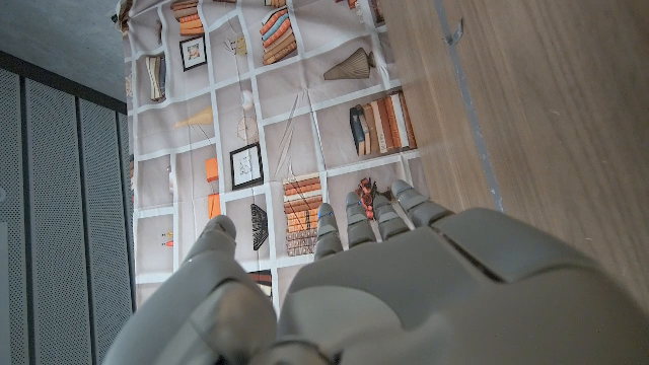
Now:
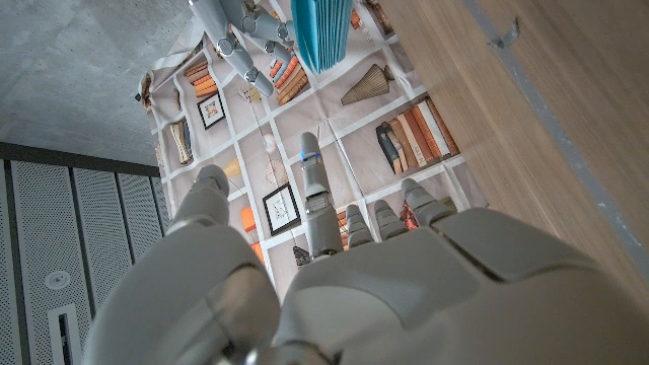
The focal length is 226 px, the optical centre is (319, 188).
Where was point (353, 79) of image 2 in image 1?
[339, 57]
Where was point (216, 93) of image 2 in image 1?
[202, 36]
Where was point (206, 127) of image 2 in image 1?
[185, 68]
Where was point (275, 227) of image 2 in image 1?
[237, 182]
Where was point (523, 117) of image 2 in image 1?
[458, 112]
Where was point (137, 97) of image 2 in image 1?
[113, 18]
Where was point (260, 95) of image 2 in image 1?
[246, 50]
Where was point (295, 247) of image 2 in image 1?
[253, 205]
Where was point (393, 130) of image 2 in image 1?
[365, 114]
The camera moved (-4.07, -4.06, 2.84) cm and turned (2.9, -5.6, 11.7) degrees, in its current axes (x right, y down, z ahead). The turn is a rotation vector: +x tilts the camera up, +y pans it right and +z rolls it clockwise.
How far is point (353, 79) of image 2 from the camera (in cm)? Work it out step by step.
Same point in image 1: (339, 57)
Lens distortion: small, but non-square pixels can throw off triangulation
Depth ≈ 58.9 cm
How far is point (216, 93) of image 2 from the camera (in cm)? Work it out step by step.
Same point in image 1: (202, 36)
Lens distortion: small, but non-square pixels can throw off triangulation
Depth ≈ 76.8 cm
